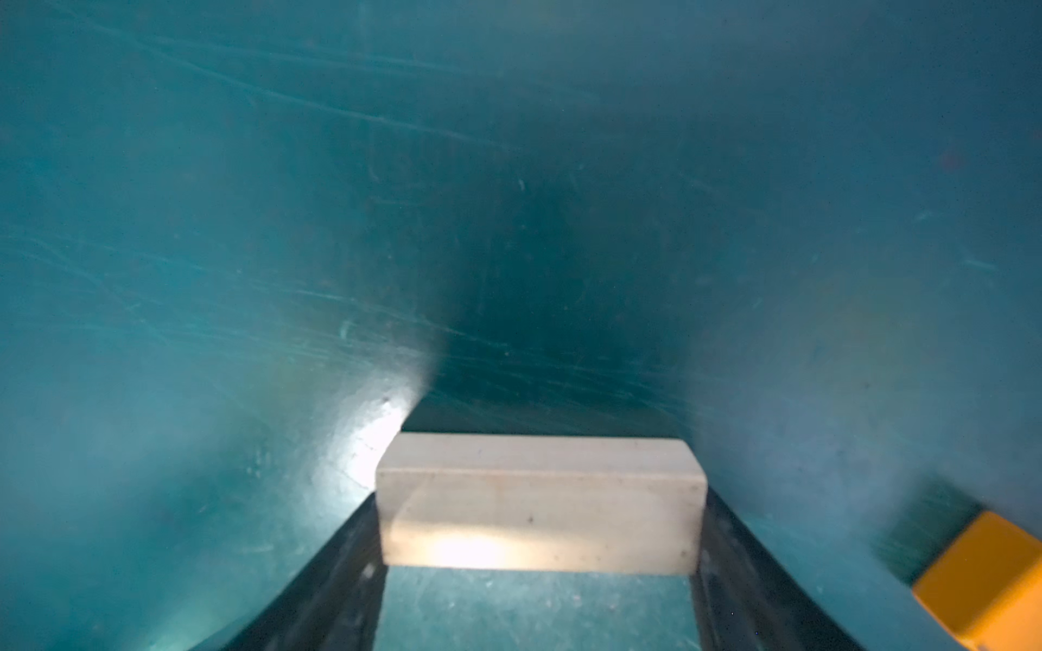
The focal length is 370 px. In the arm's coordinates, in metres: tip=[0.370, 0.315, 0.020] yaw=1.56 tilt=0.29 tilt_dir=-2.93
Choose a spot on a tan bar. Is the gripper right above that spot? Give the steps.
Tan bar: at (541, 508)
Where the gripper would land: (521, 507)
Gap right in the picture ≈ 0.005 m
Gap up in the picture ≈ 0.008 m
Picture right, in the arm's axes = (cos(yaw), sin(yaw)) = (cos(1.56), sin(1.56)) = (0.011, 1.000)
Picture up, in the arm's axes = (-sin(yaw), cos(yaw)) = (-1.000, 0.011)
Move = gap right × picture right + gap up × picture up = 0.005 × (0.011, 1.000) + 0.008 × (-1.000, 0.011) = (-0.008, 0.005) m
Target = tip + move = (0.370, 0.315) + (-0.008, 0.005) = (0.362, 0.320) m
Length of the move = √((-0.008)² + 0.005²) = 0.009 m
Lined up (within 0.02 m)? 0.009 < 0.02, so yes
